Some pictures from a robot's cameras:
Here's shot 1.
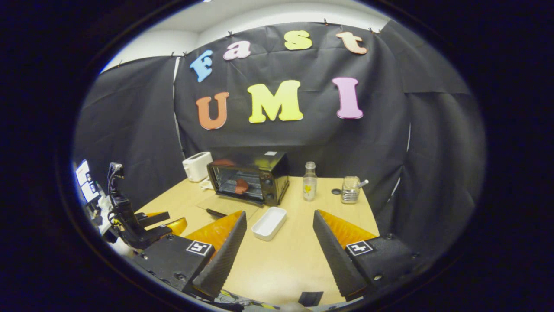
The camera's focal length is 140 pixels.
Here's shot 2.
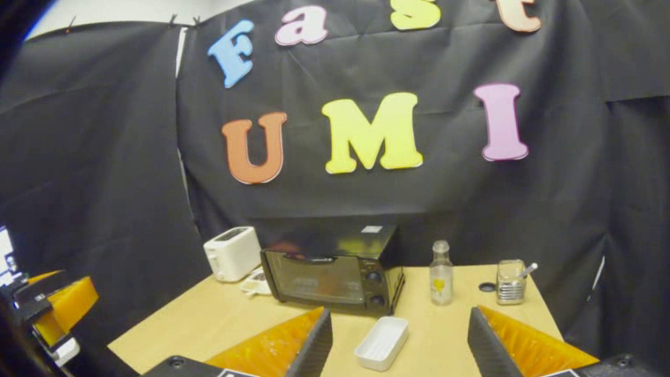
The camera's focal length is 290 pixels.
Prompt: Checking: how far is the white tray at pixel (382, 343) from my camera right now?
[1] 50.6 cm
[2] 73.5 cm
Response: [1] 50.6 cm

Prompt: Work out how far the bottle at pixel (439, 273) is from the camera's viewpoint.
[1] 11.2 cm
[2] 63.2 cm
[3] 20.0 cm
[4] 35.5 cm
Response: [2] 63.2 cm

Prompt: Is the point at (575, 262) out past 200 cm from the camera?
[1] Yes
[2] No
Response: [2] No

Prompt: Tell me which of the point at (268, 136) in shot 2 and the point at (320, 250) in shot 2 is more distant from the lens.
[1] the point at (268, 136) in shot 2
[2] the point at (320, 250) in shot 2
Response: [1] the point at (268, 136) in shot 2

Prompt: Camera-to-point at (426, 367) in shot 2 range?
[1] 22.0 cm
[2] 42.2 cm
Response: [2] 42.2 cm

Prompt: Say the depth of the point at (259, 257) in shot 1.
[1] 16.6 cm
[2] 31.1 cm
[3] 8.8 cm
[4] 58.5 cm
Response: [2] 31.1 cm

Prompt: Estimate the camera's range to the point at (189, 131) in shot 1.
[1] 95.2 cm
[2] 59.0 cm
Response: [1] 95.2 cm

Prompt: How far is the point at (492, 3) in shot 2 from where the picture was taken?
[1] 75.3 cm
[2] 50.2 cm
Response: [1] 75.3 cm

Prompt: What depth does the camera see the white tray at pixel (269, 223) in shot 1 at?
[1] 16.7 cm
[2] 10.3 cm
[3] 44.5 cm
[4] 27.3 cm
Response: [3] 44.5 cm

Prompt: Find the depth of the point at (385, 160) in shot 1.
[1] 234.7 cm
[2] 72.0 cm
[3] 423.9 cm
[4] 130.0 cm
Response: [2] 72.0 cm

